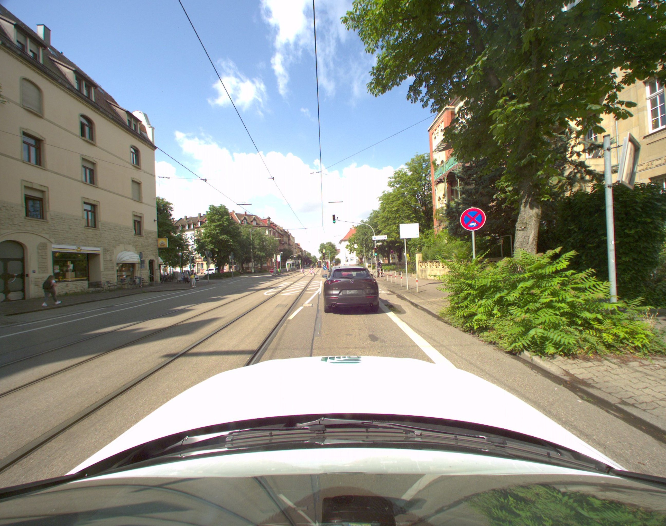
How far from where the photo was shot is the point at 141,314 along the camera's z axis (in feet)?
31.5

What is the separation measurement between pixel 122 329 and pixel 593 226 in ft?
42.2

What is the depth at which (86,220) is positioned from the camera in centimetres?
2011

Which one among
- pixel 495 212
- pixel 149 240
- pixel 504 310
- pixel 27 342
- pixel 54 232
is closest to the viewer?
pixel 504 310

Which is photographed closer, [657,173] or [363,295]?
[363,295]

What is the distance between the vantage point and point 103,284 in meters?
19.8

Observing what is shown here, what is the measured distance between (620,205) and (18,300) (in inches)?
1098

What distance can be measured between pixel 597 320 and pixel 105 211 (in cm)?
3013

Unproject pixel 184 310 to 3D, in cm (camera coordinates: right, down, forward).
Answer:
(-589, 186, 961)

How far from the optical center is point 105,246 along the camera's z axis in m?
21.1

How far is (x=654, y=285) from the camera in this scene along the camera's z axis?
6376 millimetres

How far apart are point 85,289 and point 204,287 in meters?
8.18

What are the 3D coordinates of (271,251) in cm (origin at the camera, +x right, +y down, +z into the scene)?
(-1913, -302, 7257)

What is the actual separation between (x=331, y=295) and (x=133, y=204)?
88.7 ft

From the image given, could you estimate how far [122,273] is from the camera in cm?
2315

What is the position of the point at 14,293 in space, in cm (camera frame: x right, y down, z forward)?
(-1925, 190, 1486)

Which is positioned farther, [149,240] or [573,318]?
[149,240]

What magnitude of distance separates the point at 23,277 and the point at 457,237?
25285 mm

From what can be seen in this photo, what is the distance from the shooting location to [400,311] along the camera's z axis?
8.21 metres

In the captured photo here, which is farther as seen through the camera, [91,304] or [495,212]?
[91,304]

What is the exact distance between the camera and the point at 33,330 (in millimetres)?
7870

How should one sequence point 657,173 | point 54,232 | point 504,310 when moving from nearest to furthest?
point 504,310 < point 657,173 < point 54,232

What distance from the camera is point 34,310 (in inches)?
470
